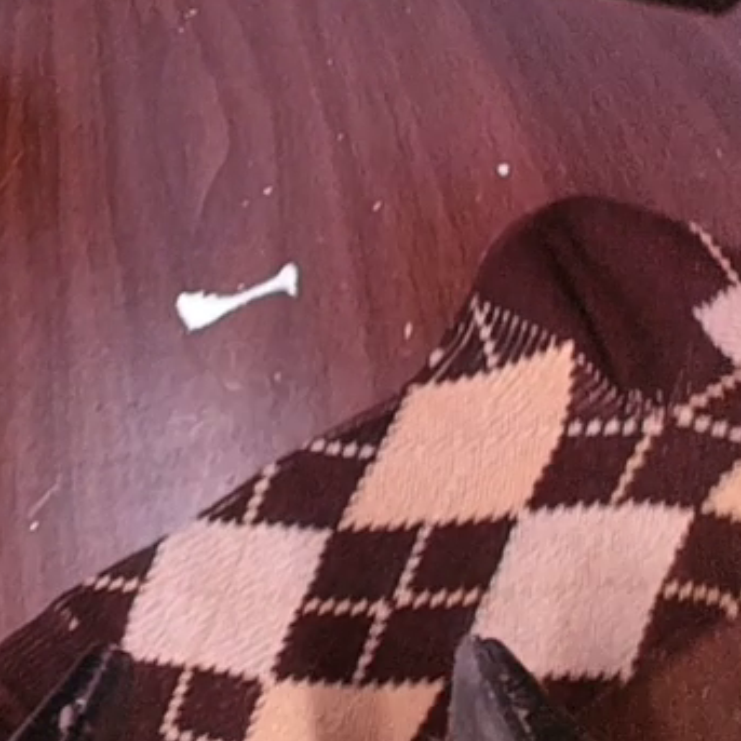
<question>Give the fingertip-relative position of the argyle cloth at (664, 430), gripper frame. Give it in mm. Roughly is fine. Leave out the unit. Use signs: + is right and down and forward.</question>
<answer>[72, -11, 42]</answer>
